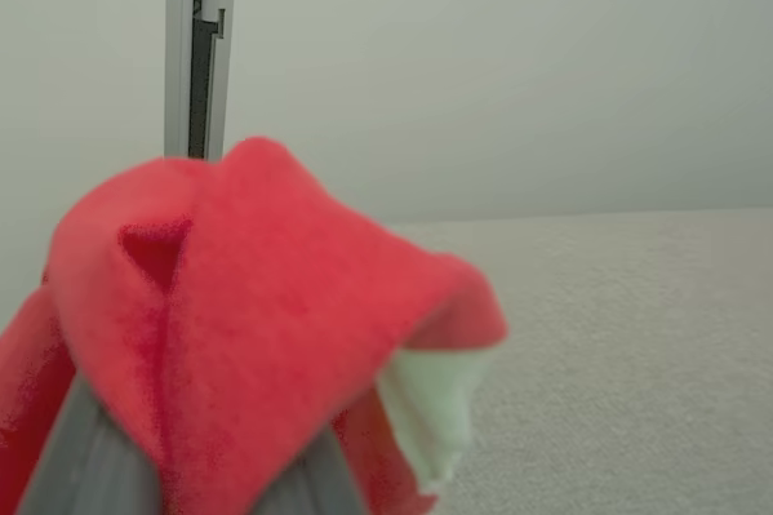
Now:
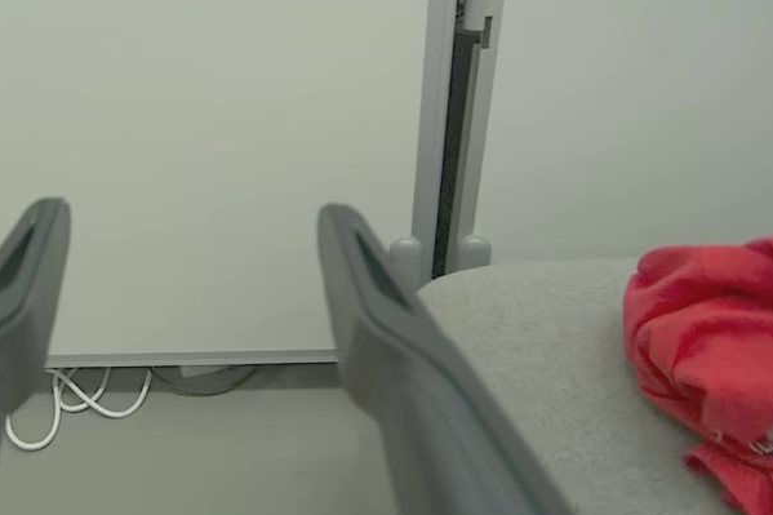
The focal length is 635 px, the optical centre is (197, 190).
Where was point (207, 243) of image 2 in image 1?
out of view
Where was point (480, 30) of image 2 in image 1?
[216, 21]
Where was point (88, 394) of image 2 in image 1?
out of view
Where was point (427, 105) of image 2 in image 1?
[171, 91]
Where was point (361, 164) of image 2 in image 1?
[112, 148]
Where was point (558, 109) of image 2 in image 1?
[287, 96]
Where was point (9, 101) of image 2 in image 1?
out of view
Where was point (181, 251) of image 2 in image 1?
out of view
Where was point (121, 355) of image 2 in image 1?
out of view
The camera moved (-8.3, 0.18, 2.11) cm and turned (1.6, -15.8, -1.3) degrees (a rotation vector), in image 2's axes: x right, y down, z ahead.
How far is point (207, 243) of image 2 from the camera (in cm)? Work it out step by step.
Match in image 1: out of view, so can't triangulate
Estimated depth: about 79.0 cm
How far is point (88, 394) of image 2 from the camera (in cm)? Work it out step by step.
Match in image 1: out of view, so can't triangulate
Estimated depth: about 90.5 cm
